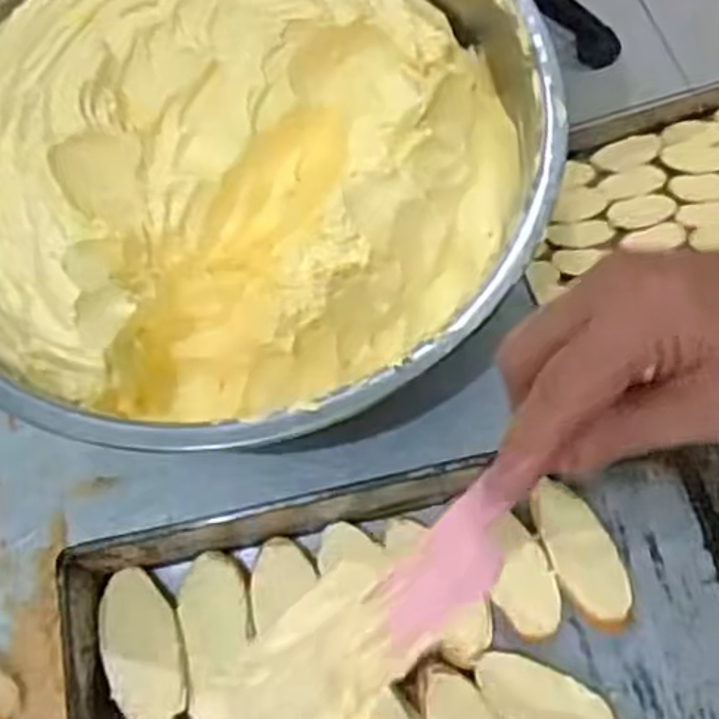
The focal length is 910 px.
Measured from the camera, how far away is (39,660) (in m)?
0.534

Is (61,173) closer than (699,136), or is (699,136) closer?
(61,173)

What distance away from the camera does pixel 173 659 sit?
1.672 ft

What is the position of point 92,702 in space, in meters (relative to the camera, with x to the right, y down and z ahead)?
(-0.137, 0.176, 0.483)

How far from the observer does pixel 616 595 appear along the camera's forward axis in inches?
20.20

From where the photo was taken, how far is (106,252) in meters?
0.484

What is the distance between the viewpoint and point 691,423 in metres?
0.285

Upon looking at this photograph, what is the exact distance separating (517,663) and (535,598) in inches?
1.44

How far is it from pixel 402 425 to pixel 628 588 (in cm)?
16.3

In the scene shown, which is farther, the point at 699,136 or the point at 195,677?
the point at 699,136

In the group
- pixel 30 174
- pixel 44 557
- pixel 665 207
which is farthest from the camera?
pixel 665 207

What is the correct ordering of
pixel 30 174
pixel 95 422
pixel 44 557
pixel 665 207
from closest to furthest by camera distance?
pixel 95 422
pixel 30 174
pixel 44 557
pixel 665 207

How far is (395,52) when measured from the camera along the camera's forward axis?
55.1 cm

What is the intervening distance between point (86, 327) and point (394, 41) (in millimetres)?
251

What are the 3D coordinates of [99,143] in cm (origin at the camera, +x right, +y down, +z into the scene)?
(-14.1, -11.8, 49.8)

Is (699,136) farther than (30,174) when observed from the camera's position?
Yes

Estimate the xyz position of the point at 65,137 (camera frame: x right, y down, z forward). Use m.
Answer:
(-0.157, -0.119, 0.489)

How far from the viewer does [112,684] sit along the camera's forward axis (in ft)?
1.646

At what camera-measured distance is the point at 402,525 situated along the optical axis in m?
0.533

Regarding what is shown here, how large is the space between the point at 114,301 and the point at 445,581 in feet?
0.889

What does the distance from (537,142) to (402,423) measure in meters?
0.194

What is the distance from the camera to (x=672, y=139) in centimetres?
117.6

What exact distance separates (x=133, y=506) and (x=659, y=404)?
37.2cm
